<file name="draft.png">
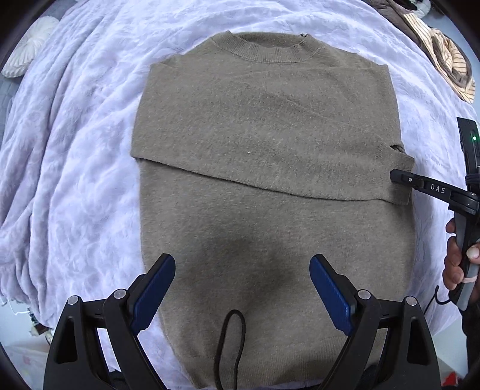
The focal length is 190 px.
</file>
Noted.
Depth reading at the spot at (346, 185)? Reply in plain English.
The spot at (346, 185) appears at a camera distance of 204 millimetres.
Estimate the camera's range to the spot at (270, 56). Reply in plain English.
Looking through the camera, the spot at (270, 56) is about 223 millimetres away.
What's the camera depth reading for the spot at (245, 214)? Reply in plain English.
The range from the camera to the spot at (245, 214) is 196 millimetres.
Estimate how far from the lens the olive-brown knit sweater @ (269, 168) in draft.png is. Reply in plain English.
The camera sees the olive-brown knit sweater @ (269, 168) in draft.png at a depth of 206 millimetres.
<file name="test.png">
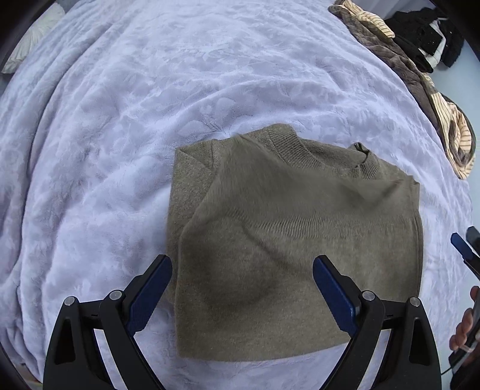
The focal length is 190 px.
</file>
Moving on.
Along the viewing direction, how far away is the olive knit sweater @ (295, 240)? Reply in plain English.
From the look of it, the olive knit sweater @ (295, 240) is 189 millimetres from the camera.
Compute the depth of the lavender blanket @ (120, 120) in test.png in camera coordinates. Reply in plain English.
From the lens, the lavender blanket @ (120, 120) in test.png is about 206 millimetres away.
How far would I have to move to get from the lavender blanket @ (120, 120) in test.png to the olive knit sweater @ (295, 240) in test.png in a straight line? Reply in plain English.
As the crow flies, the lavender blanket @ (120, 120) in test.png to the olive knit sweater @ (295, 240) in test.png is 283 millimetres.
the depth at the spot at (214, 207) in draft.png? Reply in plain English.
The camera is separated from the spot at (214, 207) in draft.png by 197 millimetres.
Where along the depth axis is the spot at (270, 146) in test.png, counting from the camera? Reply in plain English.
From the look of it, the spot at (270, 146) in test.png is 207 millimetres from the camera.
